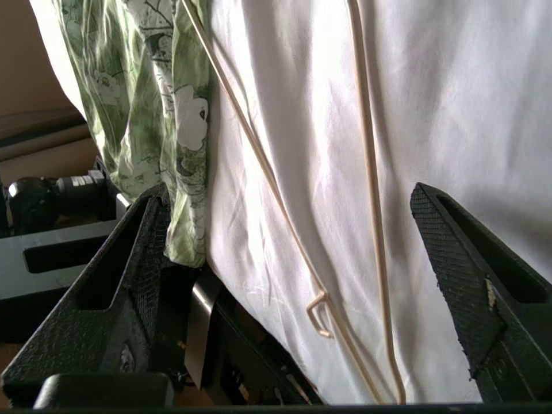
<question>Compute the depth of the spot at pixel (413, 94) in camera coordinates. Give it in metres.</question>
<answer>I'd estimate 0.129m.</answer>
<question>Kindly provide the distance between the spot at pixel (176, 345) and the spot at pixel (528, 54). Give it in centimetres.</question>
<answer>My estimate is 58.2cm.</answer>
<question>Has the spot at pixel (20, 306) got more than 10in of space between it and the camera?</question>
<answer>yes</answer>
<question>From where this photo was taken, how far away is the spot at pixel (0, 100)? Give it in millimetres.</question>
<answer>Estimated at 1358mm.</answer>
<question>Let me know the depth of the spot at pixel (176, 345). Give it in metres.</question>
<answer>The spot at pixel (176, 345) sits about 0.571m away.</answer>
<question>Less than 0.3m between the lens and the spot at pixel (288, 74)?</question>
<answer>yes</answer>
